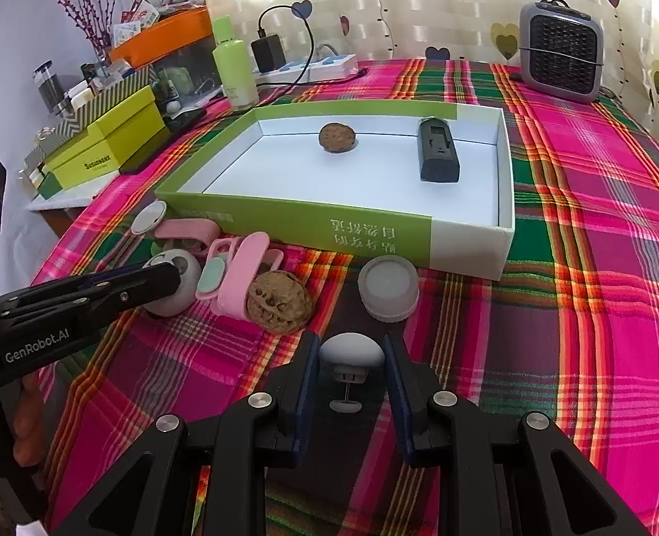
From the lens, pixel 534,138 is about 211 millimetres away.
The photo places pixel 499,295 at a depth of 133 millimetres.
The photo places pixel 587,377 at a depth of 93 millimetres.
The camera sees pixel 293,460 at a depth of 66 millimetres.
